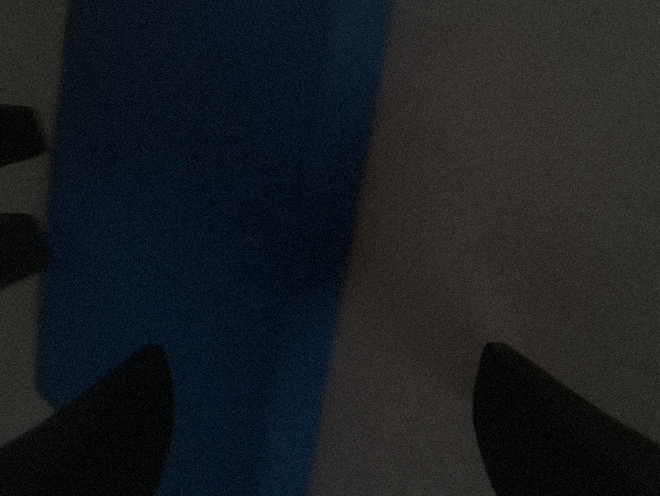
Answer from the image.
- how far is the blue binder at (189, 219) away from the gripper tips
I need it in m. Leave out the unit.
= 0.081
